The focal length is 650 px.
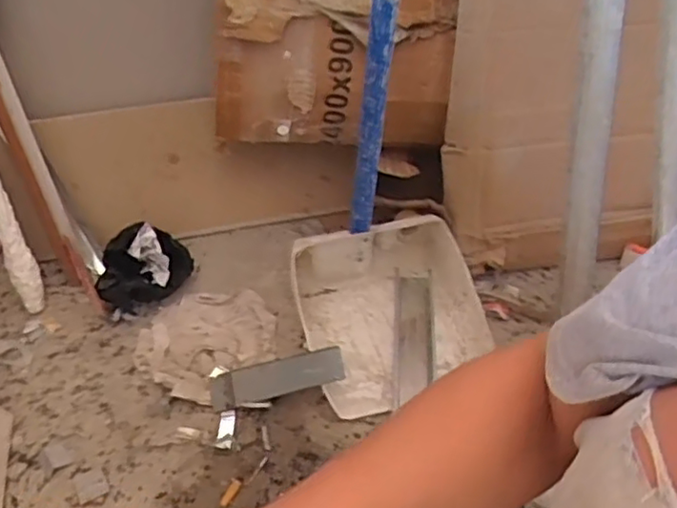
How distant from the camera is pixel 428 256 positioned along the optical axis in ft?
2.969

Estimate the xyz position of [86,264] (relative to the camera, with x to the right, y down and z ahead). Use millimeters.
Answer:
(-344, 14, 887)

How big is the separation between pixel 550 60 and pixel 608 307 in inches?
21.23

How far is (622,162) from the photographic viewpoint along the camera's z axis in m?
0.847

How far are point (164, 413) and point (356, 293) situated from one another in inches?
11.46

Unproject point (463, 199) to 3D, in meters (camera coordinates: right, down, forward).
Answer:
(0.162, -0.071, 0.838)

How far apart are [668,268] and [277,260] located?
67.8cm

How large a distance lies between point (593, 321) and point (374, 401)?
47.0 centimetres

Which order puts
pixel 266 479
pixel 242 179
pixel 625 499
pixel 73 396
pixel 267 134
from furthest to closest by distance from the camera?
pixel 242 179 > pixel 267 134 > pixel 73 396 > pixel 266 479 > pixel 625 499

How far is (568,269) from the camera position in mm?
717

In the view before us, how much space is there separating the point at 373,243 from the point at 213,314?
23.6 centimetres

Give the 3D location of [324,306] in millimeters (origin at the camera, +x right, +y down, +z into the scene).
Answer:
(-18, 70, 859)

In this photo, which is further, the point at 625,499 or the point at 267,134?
the point at 267,134

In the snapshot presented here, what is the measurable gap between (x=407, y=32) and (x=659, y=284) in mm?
568

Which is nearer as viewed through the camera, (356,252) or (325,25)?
(325,25)

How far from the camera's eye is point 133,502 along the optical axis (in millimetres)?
664

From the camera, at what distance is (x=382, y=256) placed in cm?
89.7

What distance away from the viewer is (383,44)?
61.9cm

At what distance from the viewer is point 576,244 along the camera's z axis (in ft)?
2.315

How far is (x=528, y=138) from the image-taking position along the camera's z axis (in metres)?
0.813

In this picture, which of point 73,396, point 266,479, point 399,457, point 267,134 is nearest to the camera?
point 399,457

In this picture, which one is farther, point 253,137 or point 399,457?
point 253,137

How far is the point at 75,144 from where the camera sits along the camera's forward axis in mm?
899
